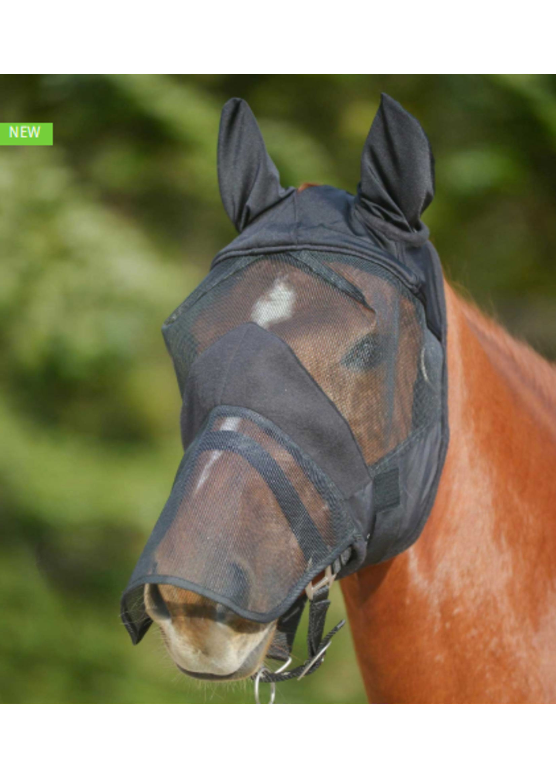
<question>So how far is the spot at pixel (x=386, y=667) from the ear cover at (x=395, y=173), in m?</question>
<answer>Estimated: 0.656 metres.</answer>
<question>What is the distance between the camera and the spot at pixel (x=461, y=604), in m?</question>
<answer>Around 1.394 metres.</answer>
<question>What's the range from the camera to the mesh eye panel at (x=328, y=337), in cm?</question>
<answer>The camera is 122.9 centimetres from the mesh eye panel at (x=328, y=337).</answer>
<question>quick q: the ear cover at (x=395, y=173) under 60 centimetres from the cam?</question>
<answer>Nope</answer>
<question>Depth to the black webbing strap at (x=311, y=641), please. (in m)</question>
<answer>Somewhere near 1.313 metres.</answer>
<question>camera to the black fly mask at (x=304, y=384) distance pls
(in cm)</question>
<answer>I'd estimate 120.9 centimetres.</answer>
